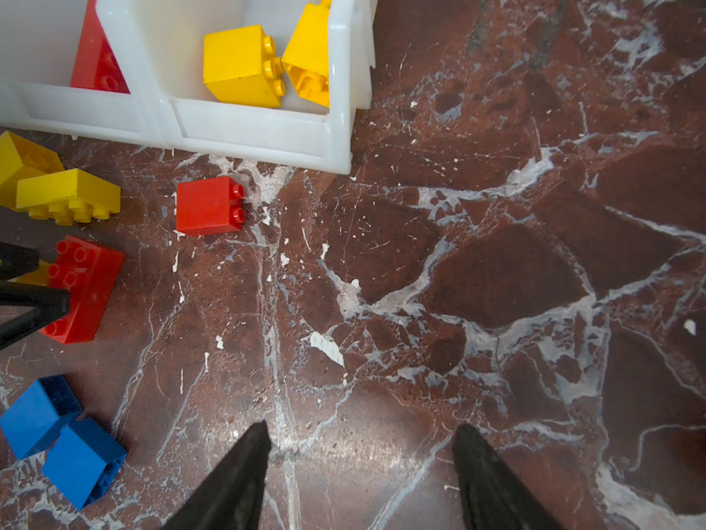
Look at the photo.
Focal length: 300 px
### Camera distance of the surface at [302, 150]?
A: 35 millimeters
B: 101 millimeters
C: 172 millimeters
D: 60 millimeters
C

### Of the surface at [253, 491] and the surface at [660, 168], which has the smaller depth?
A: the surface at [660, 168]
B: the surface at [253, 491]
B

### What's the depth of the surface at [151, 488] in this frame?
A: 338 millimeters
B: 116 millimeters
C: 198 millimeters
C

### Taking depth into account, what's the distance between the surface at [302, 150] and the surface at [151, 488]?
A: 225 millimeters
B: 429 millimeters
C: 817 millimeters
A

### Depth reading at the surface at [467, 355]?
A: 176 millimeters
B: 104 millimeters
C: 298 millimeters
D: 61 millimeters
A

